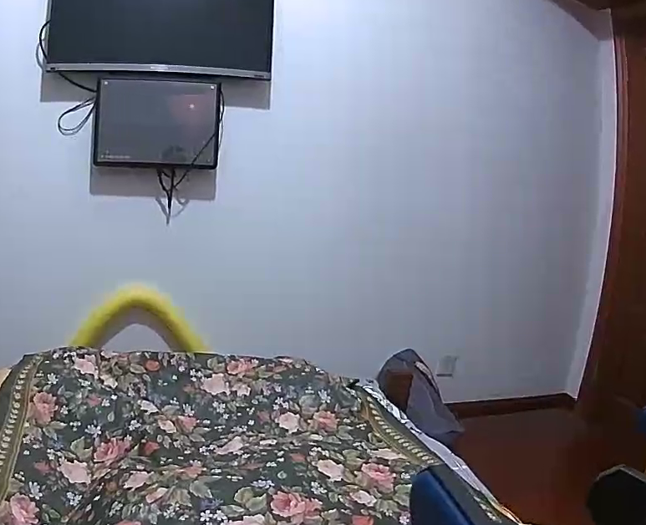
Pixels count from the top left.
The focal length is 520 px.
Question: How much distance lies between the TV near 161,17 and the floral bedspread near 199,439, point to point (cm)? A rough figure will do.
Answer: The vector from the TV near 161,17 to the floral bedspread near 199,439 has a length of 132 centimetres.

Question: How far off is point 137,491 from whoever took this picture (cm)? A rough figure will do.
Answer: Point 137,491 is at a depth of 55 centimetres.

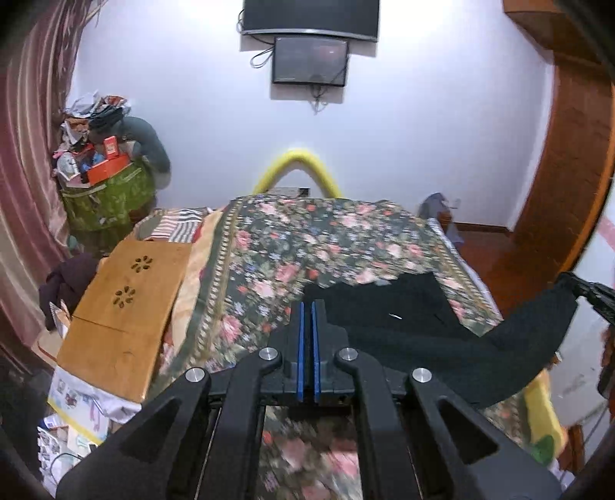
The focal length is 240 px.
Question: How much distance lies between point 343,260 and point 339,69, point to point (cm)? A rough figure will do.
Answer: The vector from point 343,260 to point 339,69 has a length of 105 centimetres.

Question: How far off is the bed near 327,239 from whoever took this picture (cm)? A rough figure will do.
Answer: The bed near 327,239 is at a depth of 71 centimetres.

